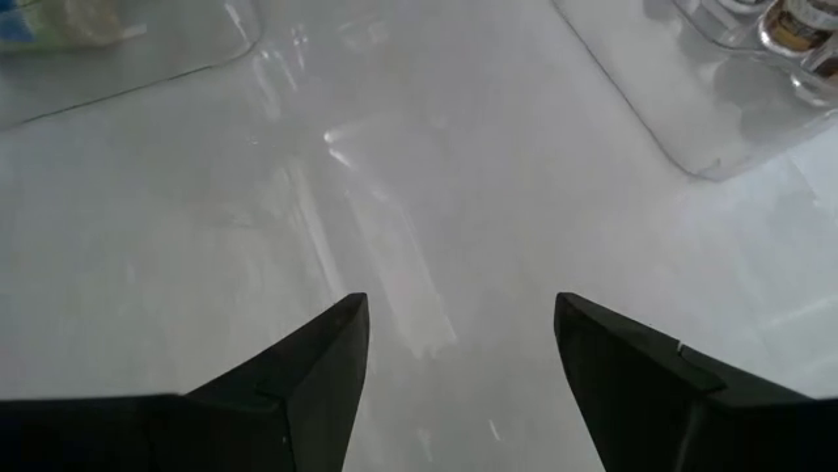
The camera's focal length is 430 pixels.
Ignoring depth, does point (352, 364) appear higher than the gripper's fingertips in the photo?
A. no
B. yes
A.
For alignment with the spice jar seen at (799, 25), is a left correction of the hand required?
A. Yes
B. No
B.
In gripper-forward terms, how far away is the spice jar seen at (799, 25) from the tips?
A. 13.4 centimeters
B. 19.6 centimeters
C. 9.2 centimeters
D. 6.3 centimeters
B.
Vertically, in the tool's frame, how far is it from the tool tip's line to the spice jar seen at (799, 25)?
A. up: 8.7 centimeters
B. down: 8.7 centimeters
A.
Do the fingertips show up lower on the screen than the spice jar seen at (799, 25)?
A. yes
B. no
A.
